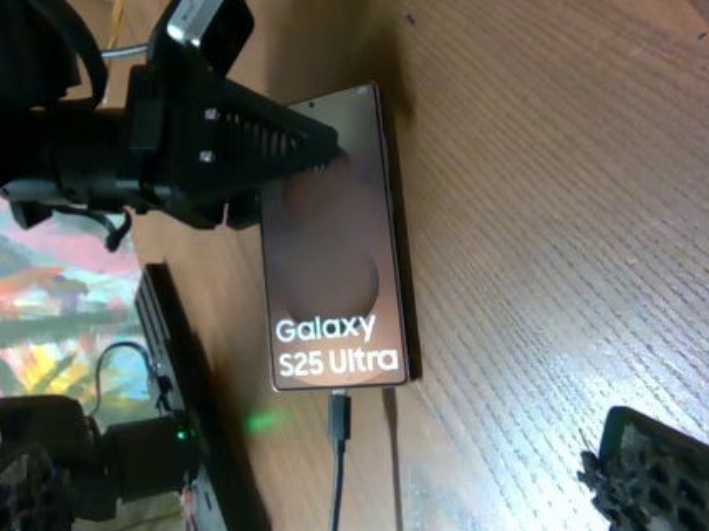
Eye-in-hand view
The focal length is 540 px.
The depth of the surface at 507,95 is 0.237 m.
Of the surface at 704,12 and the surface at 350,131, the more remote from the camera is the surface at 350,131.
Going straight from the surface at 86,172 to the surface at 704,12 covers 0.258 m.
The estimated distance from the surface at 638,459 to the surface at 507,95 is 0.187 m.
Looking at the surface at 342,68 and the surface at 86,172, what sits nearer the lens is the surface at 86,172.
In camera coordinates, the surface at 638,459 has a depth of 0.082 m.
The camera is separated from the surface at 139,209 by 0.270 m.
